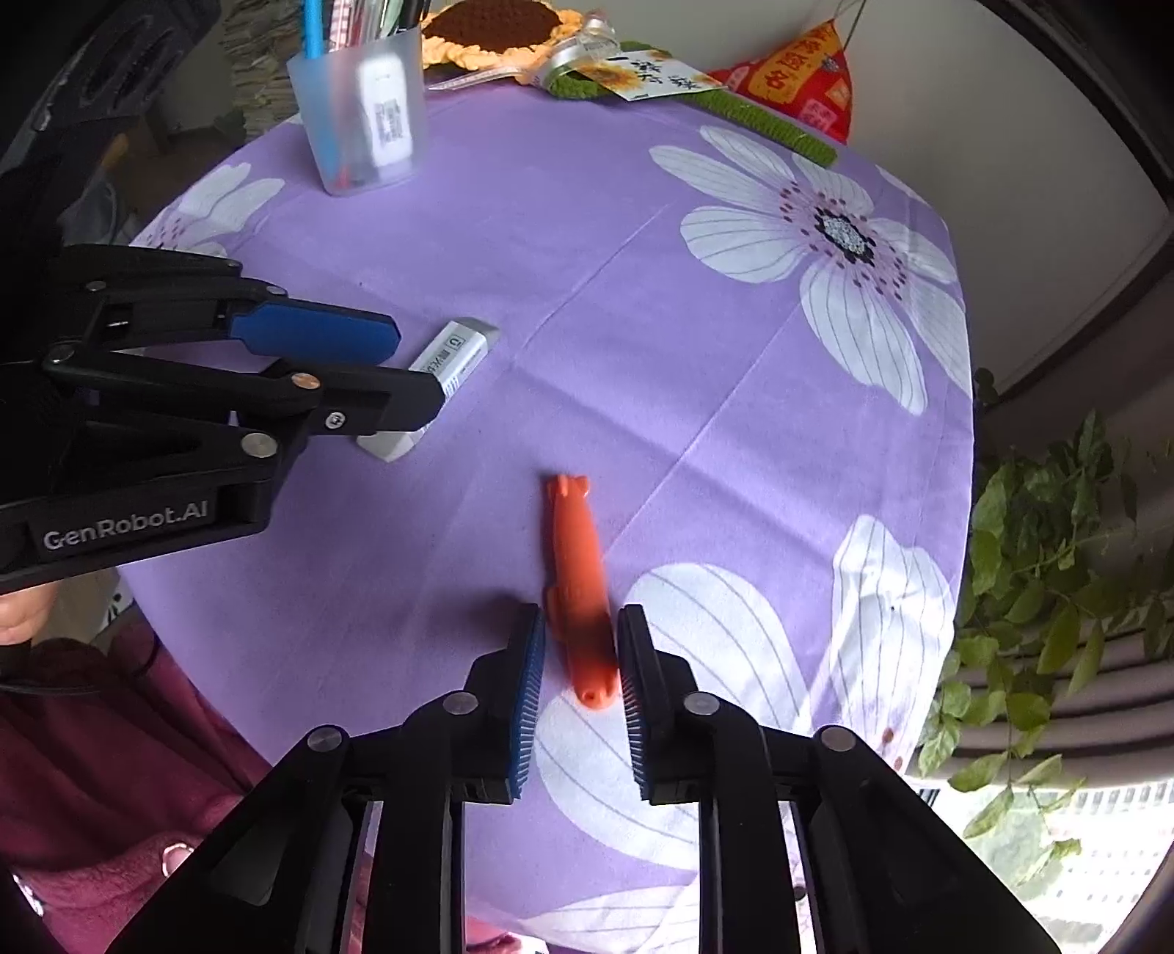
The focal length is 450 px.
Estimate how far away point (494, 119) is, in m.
0.225
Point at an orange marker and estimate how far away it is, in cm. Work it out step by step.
Location: (577, 610)
Edges: (559, 476), (592, 708)
Size in pixels = sqrt((592 - 559)**2 + (708 - 476)**2) = 234 px
Physical size ~ 6.9 cm
Distance from the camera = focal length * physical size / size in pixels = 450 * 6.9 / 234 = 13.3 cm
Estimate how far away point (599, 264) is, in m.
0.177
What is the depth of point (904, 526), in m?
0.150
